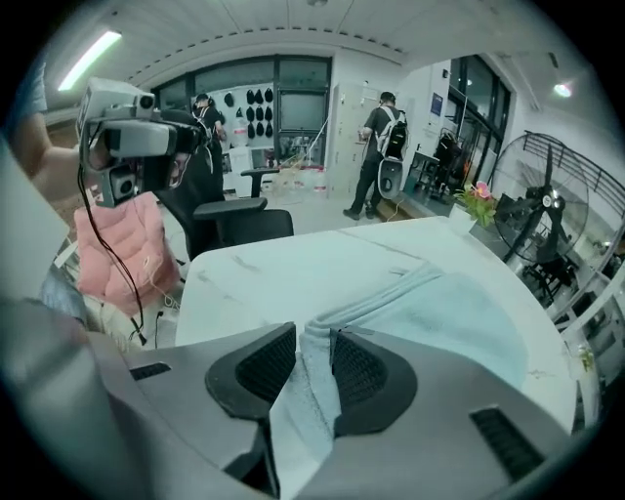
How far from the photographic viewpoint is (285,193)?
2470 mm

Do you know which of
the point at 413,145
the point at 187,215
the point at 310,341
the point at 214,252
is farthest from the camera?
the point at 413,145

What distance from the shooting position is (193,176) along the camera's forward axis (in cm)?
54.6

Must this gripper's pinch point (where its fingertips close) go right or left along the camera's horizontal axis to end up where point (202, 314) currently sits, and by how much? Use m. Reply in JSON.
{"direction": "left", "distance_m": 0.111}

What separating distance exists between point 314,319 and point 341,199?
102.73 inches

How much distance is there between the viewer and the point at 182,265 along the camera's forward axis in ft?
3.69

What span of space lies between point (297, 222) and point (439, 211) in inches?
89.43

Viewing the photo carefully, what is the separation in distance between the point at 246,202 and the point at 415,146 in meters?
3.11

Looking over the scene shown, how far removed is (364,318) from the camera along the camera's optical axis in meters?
0.14

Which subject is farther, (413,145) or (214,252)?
(413,145)

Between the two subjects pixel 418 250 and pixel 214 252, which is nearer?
pixel 214 252

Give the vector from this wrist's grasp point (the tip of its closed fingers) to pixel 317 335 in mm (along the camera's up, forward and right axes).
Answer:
(-28, 27, 11)

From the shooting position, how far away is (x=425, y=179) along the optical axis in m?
2.62

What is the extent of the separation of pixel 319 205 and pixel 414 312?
90.57 inches

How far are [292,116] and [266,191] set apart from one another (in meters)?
1.49

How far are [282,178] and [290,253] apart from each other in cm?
251.5

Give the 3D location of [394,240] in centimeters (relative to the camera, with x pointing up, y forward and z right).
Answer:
(2.3, 26.0, 15.4)

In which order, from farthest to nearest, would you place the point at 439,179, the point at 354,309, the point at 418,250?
the point at 439,179 > the point at 418,250 > the point at 354,309

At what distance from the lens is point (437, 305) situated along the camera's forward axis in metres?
0.15

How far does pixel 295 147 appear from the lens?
2393 millimetres

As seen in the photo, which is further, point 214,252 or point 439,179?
point 439,179

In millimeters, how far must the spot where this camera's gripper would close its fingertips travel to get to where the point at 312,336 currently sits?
39

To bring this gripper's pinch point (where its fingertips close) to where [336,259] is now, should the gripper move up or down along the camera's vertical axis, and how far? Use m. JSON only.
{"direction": "up", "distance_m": 0.043}

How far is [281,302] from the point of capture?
0.503ft

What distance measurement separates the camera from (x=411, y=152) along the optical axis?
6.570 feet

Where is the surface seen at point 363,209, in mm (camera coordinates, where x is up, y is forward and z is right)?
(684, 2215, 797)

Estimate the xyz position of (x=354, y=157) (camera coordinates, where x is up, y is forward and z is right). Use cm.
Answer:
(150.7, 205.9, 64.4)
